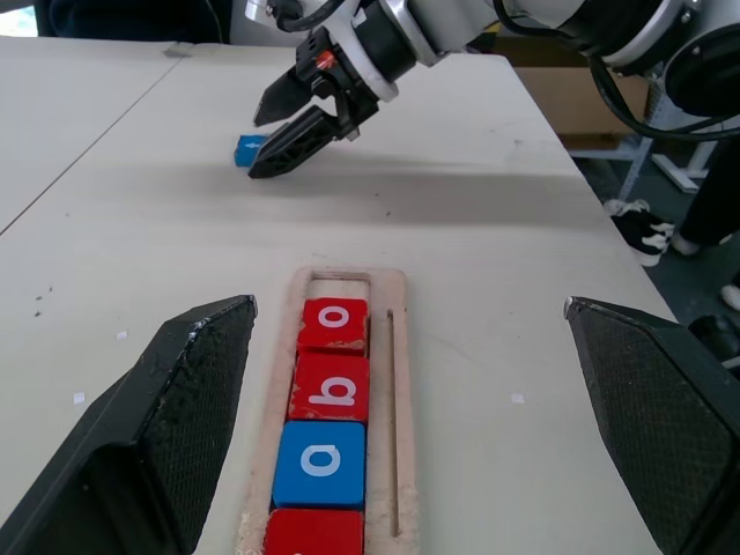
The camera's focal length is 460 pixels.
Operator: how wide would u say the blue block @ (319, 473) is
Tell me briefly.
Robot: Roughly 0.032 m.
